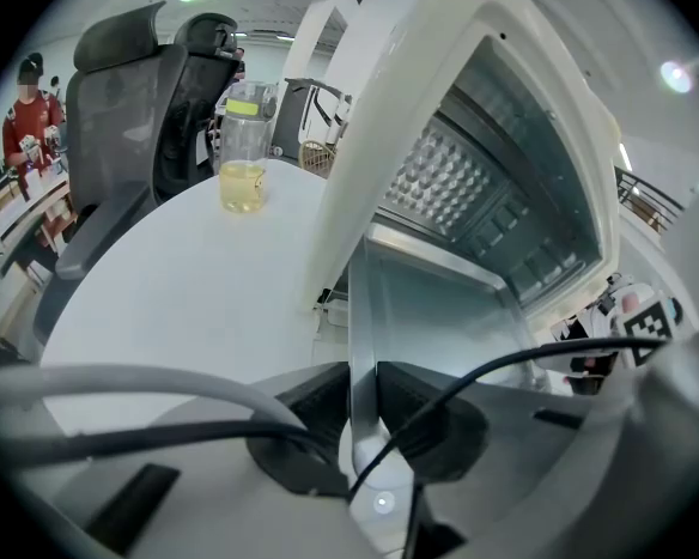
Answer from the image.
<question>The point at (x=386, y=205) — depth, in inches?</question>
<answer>approx. 13.5 in</answer>
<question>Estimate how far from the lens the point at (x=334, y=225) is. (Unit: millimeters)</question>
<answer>approx. 96 mm</answer>
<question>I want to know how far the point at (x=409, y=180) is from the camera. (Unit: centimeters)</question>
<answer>approx. 30.0 cm</answer>
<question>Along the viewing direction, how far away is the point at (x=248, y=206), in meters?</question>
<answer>approx. 0.237 m</answer>
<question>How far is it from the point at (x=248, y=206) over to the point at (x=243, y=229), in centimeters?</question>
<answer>approx. 4.3 cm</answer>
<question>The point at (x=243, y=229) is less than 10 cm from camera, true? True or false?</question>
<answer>false</answer>
